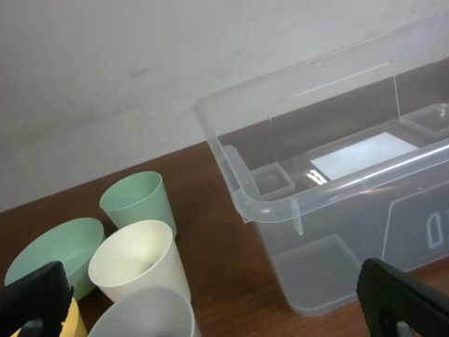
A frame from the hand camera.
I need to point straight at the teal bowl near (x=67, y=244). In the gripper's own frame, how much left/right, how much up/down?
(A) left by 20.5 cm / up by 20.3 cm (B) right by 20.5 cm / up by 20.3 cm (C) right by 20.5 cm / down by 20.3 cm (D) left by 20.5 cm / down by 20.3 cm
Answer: D
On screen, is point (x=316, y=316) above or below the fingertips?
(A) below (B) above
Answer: A
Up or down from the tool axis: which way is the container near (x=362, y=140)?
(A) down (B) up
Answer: A
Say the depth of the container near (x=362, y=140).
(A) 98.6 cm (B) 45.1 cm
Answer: B
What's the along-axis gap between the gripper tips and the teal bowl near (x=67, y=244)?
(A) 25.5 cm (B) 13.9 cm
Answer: A
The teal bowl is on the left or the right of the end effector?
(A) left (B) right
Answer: A
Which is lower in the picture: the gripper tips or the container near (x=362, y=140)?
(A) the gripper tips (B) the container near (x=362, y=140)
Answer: A
